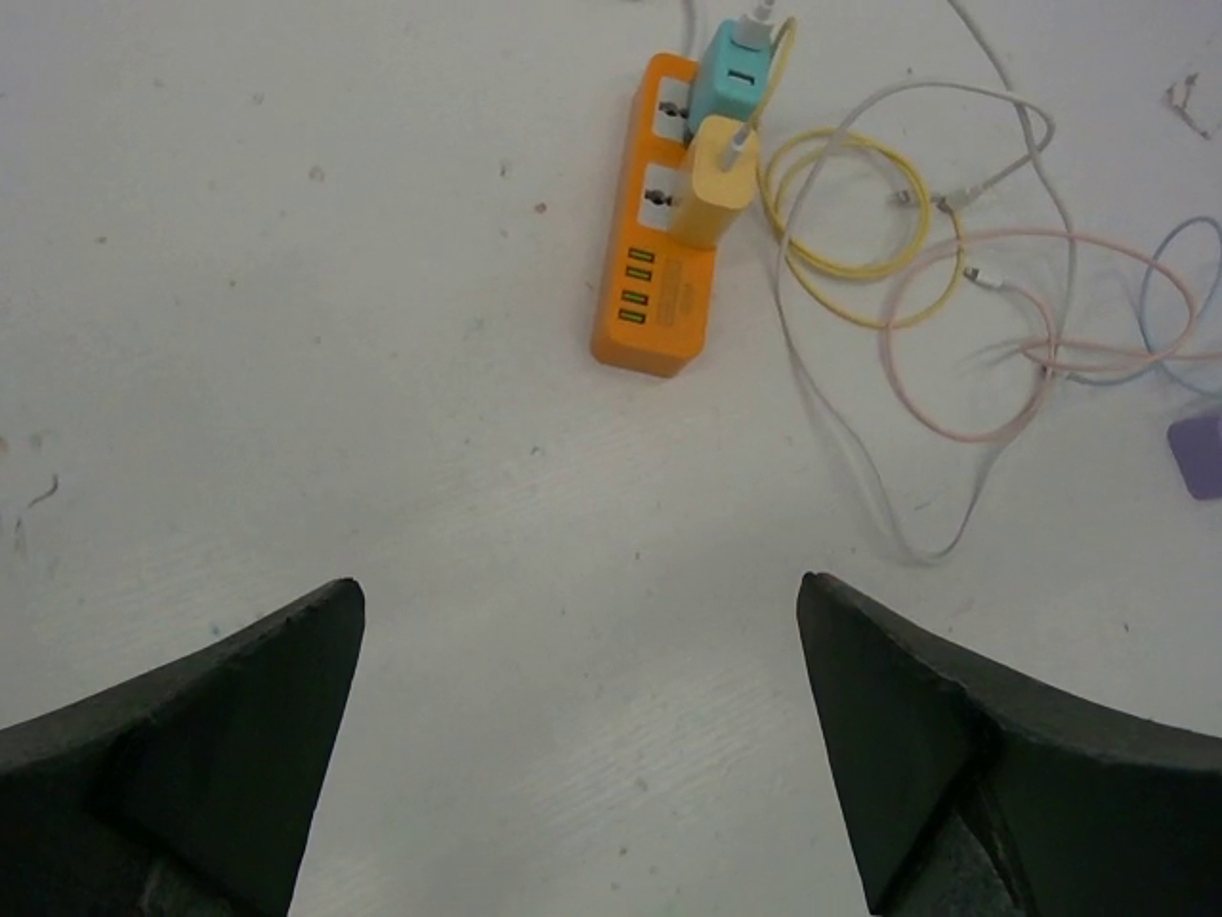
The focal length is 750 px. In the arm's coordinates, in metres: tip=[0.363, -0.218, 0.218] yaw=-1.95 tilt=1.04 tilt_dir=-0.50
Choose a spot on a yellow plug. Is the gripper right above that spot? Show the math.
Yellow plug: pixel (715, 191)
Where the gripper would land: (512, 595)
Offset right in the image ~ 0.078 m
Offset up in the image ~ 0.172 m
Image right, in the arm's axes = (cos(yaw), sin(yaw)) = (cos(-1.95), sin(-1.95)) = (-0.370, -0.929)
Image up, in the arm's axes = (-sin(yaw), cos(yaw)) = (0.929, -0.370)
Move = offset right * image right + offset up * image up = 0.078 * (-0.370, -0.929) + 0.172 * (0.929, -0.370) = (0.131, -0.136) m
New position = tip + move = (0.363, -0.218) + (0.131, -0.136) = (0.494, -0.354) m
Distance to move = sqrt(0.131**2 + (-0.136)**2) = 0.189 m
Lined up (within 0.02 m)? 0.189 >= 0.02, so no
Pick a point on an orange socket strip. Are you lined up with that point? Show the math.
Orange socket strip: pixel (652, 323)
Where the gripper would land: (512, 595)
Offset right in the image ~ 0.059 m
Offset up in the image ~ 0.126 m
Image right, in the arm's axes = (cos(yaw), sin(yaw)) = (cos(-1.95), sin(-1.95)) = (-0.370, -0.929)
Image up, in the arm's axes = (-sin(yaw), cos(yaw)) = (0.929, -0.370)
Move = offset right * image right + offset up * image up = 0.059 * (-0.370, -0.929) + 0.126 * (0.929, -0.370) = (0.095, -0.101) m
New position = tip + move = (0.363, -0.218) + (0.095, -0.101) = (0.458, -0.319) m
Distance to move = sqrt(0.095**2 + (-0.101)**2) = 0.139 m
Lined up (within 0.02 m)? 0.139 >= 0.02, so no
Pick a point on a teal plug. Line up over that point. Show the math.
Teal plug: pixel (732, 81)
Where the gripper would land: (512, 595)
Offset right in the image ~ 0.085 m
Offset up in the image ~ 0.223 m
Image right, in the arm's axes = (cos(yaw), sin(yaw)) = (cos(-1.95), sin(-1.95)) = (-0.370, -0.929)
Image up, in the arm's axes = (-sin(yaw), cos(yaw)) = (0.929, -0.370)
Move = offset right * image right + offset up * image up = 0.085 * (-0.370, -0.929) + 0.223 * (0.929, -0.370) = (0.176, -0.161) m
New position = tip + move = (0.363, -0.218) + (0.176, -0.161) = (0.539, -0.379) m
Distance to move = sqrt(0.176**2 + (-0.161)**2) = 0.239 m
Lined up before the move (within 0.02 m)? 0.239 >= 0.02, so no
